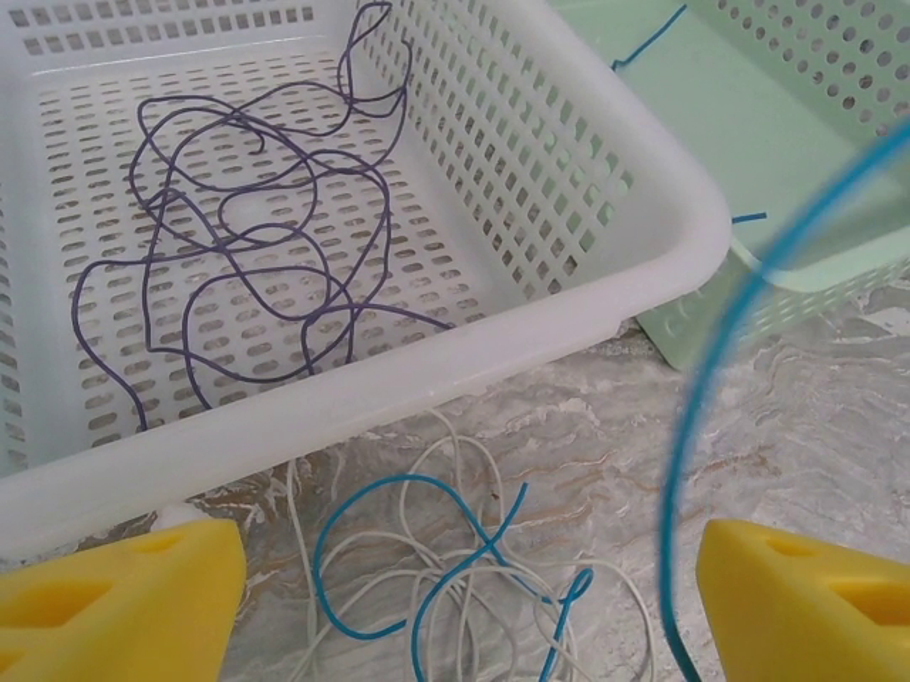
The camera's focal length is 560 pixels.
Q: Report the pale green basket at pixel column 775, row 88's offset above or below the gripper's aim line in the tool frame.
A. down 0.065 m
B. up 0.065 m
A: B
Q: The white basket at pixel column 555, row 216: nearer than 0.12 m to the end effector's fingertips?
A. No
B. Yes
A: A
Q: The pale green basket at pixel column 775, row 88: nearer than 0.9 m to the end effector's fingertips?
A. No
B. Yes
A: B
